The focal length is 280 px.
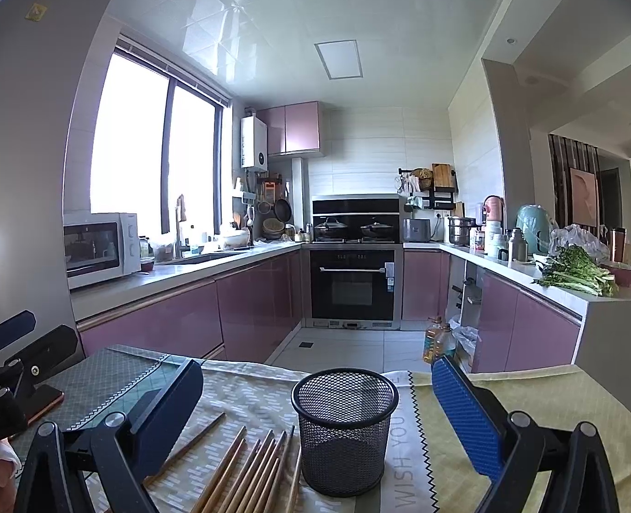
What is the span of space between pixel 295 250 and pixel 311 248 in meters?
0.134

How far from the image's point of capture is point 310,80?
6.977 feet

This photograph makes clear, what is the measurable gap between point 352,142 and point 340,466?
2.972m

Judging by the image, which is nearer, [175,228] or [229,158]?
[175,228]

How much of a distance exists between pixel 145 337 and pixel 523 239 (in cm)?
159.7

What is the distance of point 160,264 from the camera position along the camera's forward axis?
1293 millimetres

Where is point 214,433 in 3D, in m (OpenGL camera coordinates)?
(-0.116, -0.197, -0.258)

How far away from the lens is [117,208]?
1.303 meters

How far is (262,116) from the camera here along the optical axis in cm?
269.9

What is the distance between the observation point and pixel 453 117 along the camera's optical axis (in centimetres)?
235.1

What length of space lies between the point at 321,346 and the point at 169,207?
1.540 metres

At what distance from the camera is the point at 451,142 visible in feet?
8.352

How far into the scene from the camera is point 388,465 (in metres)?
0.205

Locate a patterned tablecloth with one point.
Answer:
(574, 401)

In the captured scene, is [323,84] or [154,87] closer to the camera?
[154,87]

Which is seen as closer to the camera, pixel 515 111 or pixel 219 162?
pixel 515 111

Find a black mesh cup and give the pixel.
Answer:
(345, 429)

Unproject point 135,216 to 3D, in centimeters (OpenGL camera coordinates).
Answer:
(-71.1, 17.5, -94.6)

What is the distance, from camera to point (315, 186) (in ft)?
9.612

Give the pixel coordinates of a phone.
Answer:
(45, 401)
